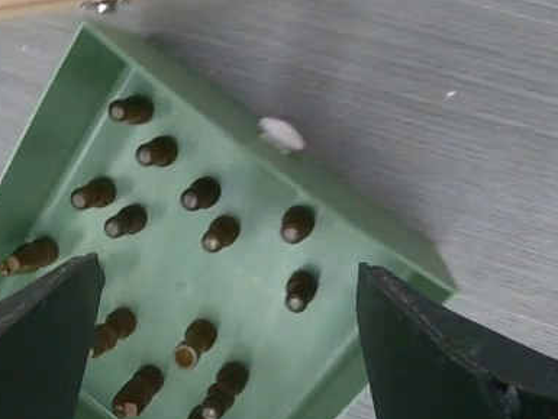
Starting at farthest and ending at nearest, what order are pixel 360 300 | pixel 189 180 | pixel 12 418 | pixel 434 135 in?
pixel 189 180, pixel 434 135, pixel 360 300, pixel 12 418

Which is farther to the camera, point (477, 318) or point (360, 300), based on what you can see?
point (477, 318)

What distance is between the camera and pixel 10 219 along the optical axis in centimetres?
27.5

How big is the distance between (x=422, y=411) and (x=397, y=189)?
18.4 centimetres

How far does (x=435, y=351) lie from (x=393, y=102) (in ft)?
0.629

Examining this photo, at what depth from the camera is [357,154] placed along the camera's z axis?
277mm

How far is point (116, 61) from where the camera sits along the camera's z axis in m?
0.274

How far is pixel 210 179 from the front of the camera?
11.35 inches

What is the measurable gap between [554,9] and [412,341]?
0.674 ft

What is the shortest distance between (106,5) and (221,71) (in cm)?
6.7

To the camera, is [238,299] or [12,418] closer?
[12,418]

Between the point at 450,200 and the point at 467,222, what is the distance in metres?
0.013

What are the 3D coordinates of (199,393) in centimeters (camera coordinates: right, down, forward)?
(-4.5, 10.2, 31.3)

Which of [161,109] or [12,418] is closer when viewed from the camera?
[12,418]

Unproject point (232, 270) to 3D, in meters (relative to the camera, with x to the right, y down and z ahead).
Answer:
(-0.025, 0.032, 0.297)

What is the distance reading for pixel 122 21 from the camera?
11.15 inches

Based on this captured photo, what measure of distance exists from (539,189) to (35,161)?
0.771 feet

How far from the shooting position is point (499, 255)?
0.902ft

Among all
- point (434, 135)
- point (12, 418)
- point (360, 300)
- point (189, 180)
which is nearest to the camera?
point (12, 418)

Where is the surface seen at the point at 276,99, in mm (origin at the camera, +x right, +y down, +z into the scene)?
(-2, -54, 278)

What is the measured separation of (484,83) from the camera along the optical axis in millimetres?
262

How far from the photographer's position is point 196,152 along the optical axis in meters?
0.288

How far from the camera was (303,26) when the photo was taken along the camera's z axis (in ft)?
0.885
